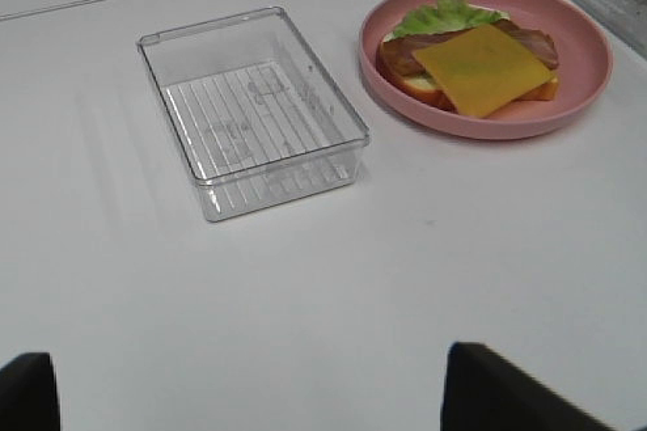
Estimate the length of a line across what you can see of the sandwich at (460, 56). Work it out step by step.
Real size ≈ 14.8 cm
Edges: (388, 35), (558, 85)
Size in pixels = √((558 − 388)² + (85 − 35)²) = 177 px
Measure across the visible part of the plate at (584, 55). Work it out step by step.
Real size ≈ 20.4 cm
Edges: (359, 51), (611, 68)
Size in pixels = √((611 − 359)² + (68 − 51)²) = 253 px
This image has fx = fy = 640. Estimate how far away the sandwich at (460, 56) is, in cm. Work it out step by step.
Depth = focal length × real size / size in pixels = 640 × 14.8 / 177 = 53.5 cm
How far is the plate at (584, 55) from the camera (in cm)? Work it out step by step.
Depth = focal length × real size / size in pixels = 640 × 20.4 / 253 = 51.6 cm
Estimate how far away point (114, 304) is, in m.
0.43
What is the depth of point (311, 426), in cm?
37.0
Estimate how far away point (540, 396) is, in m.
0.10
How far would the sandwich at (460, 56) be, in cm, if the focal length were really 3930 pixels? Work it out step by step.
Depth = focal length × real size / size in pixels = 3930 × 14.8 / 177 = 328.6 cm
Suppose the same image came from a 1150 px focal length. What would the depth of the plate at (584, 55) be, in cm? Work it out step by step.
Depth = focal length × real size / size in pixels = 1150 × 20.4 / 253 = 92.7 cm
